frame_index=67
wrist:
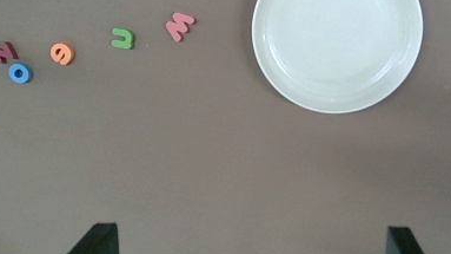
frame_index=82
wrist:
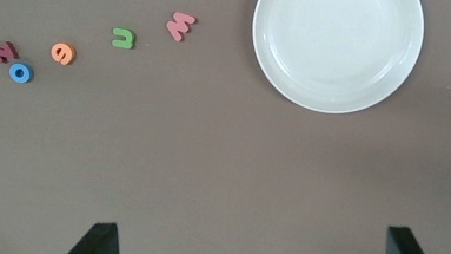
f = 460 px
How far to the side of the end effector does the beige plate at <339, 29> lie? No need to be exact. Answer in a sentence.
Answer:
Laterally, the beige plate at <339, 29> lies away from the gripper tips by 78mm to the right.
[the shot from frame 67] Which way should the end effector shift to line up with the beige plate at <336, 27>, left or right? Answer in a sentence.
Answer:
The beige plate at <336, 27> lies to the gripper's right.
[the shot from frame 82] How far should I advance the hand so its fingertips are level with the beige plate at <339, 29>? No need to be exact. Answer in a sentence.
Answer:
Ignoring sideways offset, the beige plate at <339, 29> is ahead of the fingertips along the approach axis by 393mm.
